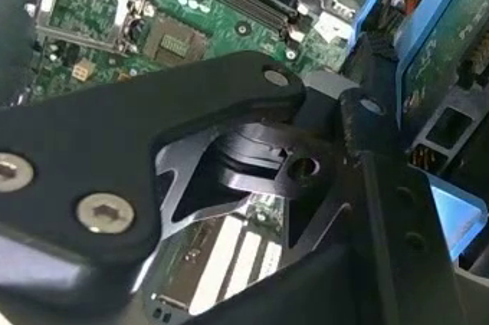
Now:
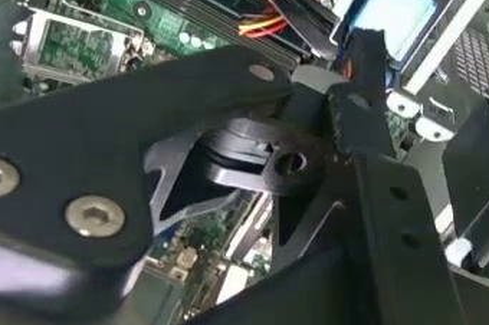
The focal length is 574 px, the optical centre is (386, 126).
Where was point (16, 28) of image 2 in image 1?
out of view
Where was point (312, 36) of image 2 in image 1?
out of view
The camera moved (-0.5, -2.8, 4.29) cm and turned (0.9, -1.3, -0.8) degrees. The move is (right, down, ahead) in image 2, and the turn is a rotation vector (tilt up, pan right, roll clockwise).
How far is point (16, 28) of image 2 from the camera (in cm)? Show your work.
Same point in image 1: out of view, so can't triangulate
Depth ≈ 33.3 cm
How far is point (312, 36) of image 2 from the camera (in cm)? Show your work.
Same point in image 1: out of view, so can't triangulate
Depth ≈ 27.9 cm
